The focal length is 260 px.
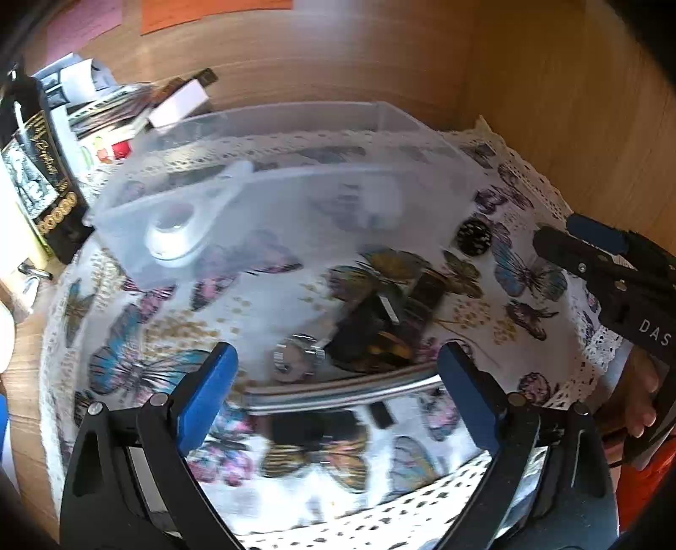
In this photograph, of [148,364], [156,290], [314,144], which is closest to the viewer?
[148,364]

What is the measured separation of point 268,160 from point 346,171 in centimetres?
18.5

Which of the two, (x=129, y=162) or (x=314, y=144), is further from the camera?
(x=314, y=144)

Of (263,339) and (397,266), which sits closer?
(263,339)

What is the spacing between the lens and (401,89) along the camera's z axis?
0.34 metres

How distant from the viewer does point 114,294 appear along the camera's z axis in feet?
0.47

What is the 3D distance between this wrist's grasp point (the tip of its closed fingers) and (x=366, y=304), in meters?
0.03

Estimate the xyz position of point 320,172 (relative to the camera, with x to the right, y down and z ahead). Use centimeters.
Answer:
(-0.9, -5.1, 12.4)

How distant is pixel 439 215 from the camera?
0.581 ft

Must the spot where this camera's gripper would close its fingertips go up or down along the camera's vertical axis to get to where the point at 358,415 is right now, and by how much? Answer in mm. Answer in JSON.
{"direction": "down", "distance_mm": 37}

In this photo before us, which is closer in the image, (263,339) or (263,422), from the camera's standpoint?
(263,422)

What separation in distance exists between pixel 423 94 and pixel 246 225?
409 mm

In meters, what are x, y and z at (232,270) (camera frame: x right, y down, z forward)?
(-0.071, -0.002, 0.166)

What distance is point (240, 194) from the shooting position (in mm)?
120

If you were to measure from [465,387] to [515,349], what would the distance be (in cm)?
10.2

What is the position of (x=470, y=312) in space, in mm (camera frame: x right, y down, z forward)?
(92, 27, 164)

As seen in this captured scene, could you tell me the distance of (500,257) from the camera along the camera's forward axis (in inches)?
7.95

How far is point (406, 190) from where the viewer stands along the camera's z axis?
0.15 m

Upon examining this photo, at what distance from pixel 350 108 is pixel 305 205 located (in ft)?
0.57

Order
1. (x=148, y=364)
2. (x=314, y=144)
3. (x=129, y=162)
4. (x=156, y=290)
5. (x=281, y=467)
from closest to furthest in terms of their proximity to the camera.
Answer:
(x=281, y=467) → (x=148, y=364) → (x=156, y=290) → (x=129, y=162) → (x=314, y=144)

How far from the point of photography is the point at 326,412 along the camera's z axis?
0.383 ft

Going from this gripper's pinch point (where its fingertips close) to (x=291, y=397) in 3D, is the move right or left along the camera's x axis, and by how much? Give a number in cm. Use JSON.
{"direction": "left", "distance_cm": 2.2}

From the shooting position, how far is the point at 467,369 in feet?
0.27

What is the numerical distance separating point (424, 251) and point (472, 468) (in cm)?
15.7

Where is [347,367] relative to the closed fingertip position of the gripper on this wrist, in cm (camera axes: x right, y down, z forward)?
(0.5, 1.6, 0.4)

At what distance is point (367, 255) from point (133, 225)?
15.5 centimetres

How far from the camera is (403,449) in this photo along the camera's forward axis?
10.6cm
